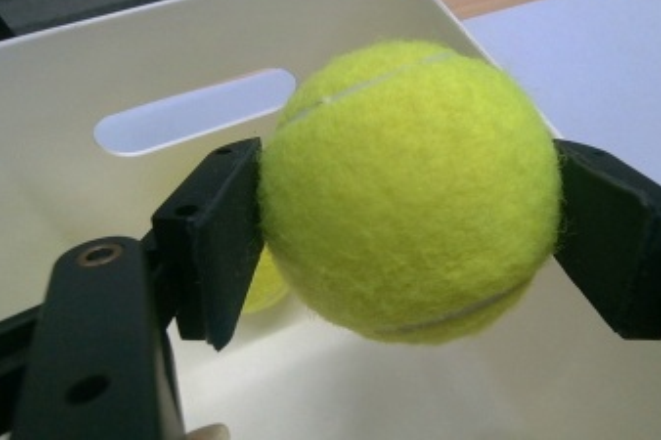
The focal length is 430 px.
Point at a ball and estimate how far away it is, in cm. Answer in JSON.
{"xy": [407, 190], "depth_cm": 8.3}
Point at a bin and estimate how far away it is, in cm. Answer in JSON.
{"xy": [161, 59], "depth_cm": 15.1}
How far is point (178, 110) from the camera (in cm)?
29.8
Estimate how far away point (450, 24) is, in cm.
13.6
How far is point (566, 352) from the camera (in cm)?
16.0
